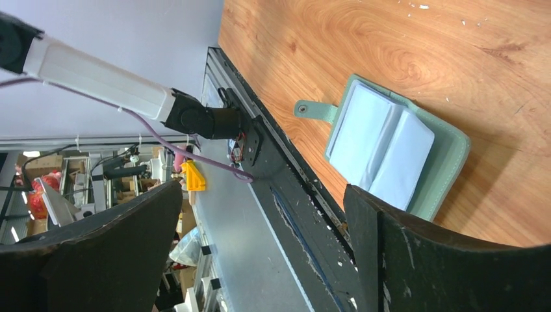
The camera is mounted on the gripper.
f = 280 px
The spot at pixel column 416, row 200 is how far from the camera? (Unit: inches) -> roughly 8.2 inches
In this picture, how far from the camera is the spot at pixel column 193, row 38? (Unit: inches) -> roughly 28.5 inches
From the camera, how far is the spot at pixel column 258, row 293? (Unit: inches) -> roughly 21.5 inches
